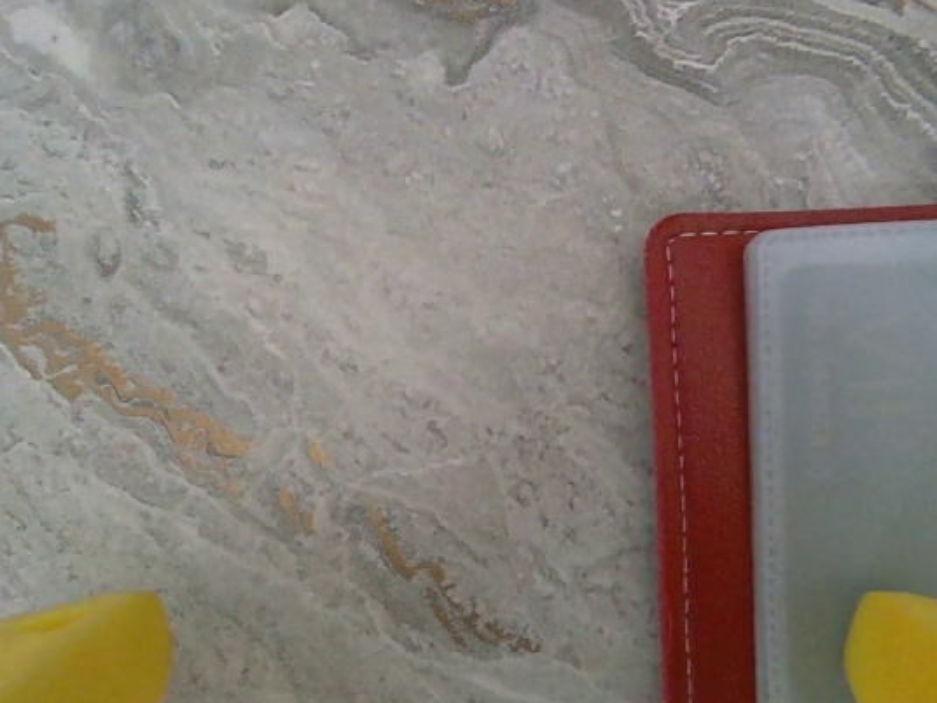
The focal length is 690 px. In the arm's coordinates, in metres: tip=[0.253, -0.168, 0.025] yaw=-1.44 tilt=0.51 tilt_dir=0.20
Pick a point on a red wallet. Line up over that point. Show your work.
Red wallet: at (700, 530)
Where the gripper would land: (510, 607)
Gap right in the image ≈ 0.027 m
Gap up in the image ≈ 0.013 m
Image right, in the arm's axes = (cos(yaw), sin(yaw)) = (cos(-1.44), sin(-1.44)) = (0.130, -0.991)
Image up, in the arm's axes = (-sin(yaw), cos(yaw)) = (0.991, 0.130)
Move = gap right · image right + gap up · image up = 0.027 · (0.130, -0.991) + 0.013 · (0.991, 0.130) = (0.016, -0.025) m
New position = tip + move = (0.253, -0.168) + (0.016, -0.025) = (0.269, -0.193) m
Distance to move = √(0.016² + (-0.025)²) = 0.030 m
Lined up before the move (within 0.02 m)? 0.030 ≥ 0.02, so no
